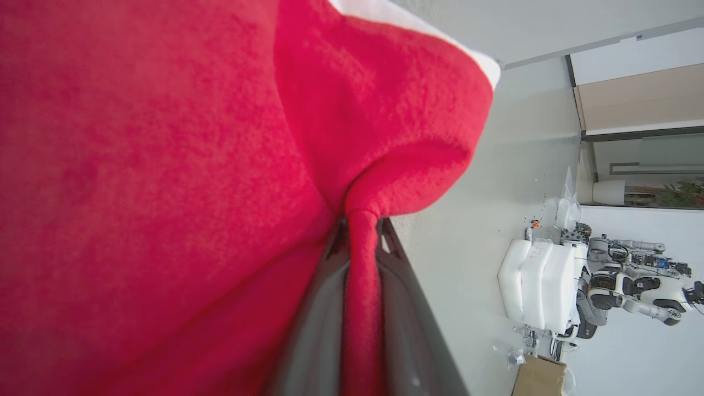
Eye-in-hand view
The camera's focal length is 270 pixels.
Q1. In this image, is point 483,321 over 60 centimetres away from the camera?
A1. Yes

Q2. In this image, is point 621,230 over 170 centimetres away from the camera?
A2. Yes

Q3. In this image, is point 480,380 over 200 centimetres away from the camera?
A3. No

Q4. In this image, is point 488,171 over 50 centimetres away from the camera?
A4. Yes

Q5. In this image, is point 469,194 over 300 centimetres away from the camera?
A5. No

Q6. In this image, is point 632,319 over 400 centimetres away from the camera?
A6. No

